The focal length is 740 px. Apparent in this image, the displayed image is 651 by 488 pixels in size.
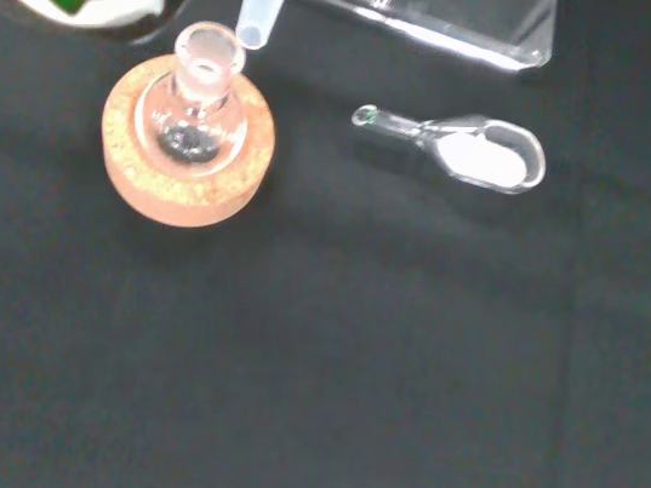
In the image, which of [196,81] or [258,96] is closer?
[196,81]

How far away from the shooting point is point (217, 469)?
1.069 feet

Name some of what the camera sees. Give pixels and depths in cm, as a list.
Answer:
- scoop [467, 156]: 40.2 cm

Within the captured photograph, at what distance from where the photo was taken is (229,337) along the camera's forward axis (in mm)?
345

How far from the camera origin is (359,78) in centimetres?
41.0

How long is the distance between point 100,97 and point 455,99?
0.19 metres

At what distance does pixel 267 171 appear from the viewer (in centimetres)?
37.7

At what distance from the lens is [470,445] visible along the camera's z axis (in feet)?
1.18

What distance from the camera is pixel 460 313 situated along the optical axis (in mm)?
381

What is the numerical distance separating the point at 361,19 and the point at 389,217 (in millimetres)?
120

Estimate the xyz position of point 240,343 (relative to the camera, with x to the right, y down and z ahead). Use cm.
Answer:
(-4.0, 4.7, 34.6)

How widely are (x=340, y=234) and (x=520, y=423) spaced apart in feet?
0.42

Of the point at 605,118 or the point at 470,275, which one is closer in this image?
the point at 470,275

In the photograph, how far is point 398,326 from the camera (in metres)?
0.37

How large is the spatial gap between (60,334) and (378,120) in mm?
193

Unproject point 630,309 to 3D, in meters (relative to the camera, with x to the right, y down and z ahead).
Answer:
(0.166, 0.036, 0.410)

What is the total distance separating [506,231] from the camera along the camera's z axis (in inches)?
15.90

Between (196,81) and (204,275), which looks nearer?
(196,81)
